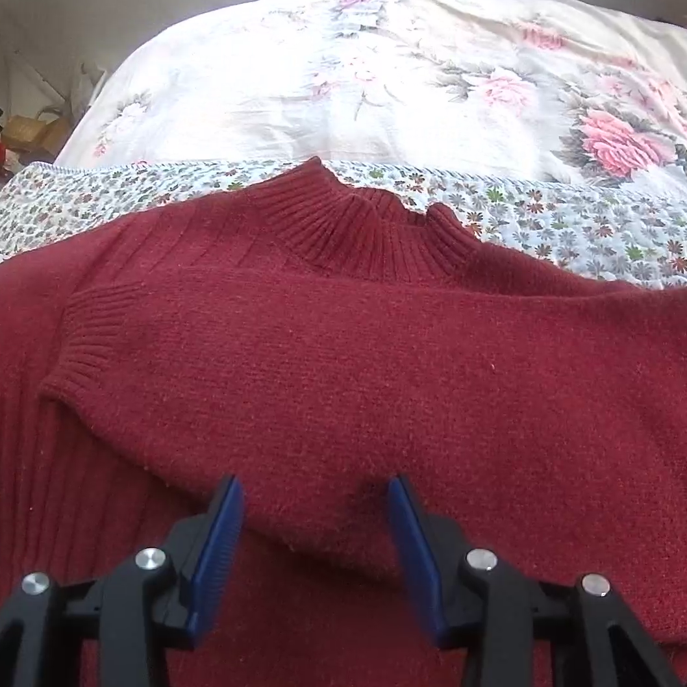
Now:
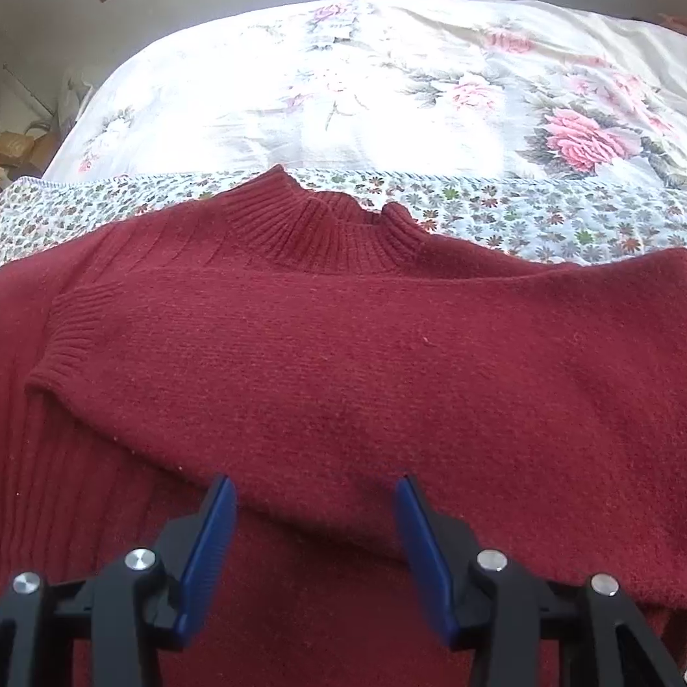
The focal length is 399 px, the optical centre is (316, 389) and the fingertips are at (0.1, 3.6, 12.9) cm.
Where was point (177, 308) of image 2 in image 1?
[212, 315]
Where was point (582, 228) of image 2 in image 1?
[632, 243]
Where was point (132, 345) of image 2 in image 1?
[161, 358]
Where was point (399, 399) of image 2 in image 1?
[468, 435]
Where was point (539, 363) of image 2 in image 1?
[606, 397]
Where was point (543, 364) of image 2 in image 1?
[610, 398]
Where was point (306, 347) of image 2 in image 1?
[363, 369]
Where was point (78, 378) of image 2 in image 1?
[98, 391]
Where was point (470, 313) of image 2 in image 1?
[534, 336]
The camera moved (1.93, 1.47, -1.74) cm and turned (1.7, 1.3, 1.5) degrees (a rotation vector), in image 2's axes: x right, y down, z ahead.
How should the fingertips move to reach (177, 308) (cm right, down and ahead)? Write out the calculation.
In image 1: (212, 315)
Lens distortion: too large to triangulate
Depth by eye ≈ 19.8 cm
Right of the camera ≈ -7.3 cm
Down from the camera ≈ -4.2 cm
From the fingertips = (right, down, depth) - fingertips = (-7.3, -4.2, 19.8) - (0.1, 3.6, 12.9) = (-7.4, -7.8, 6.9) cm
Would the fingertips close on that exact spot? no
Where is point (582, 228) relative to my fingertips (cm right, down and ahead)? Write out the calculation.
In image 1: (632, 243)
Lens distortion: too large to triangulate
Depth by eye ≈ 21.7 cm
Right of the camera ≈ 18.6 cm
Down from the camera ≈ -11.2 cm
From the fingertips = (right, down, depth) - fingertips = (18.6, -11.2, 21.7) - (0.1, 3.6, 12.9) = (18.5, -14.8, 8.8) cm
Would the fingertips close on that exact spot? no
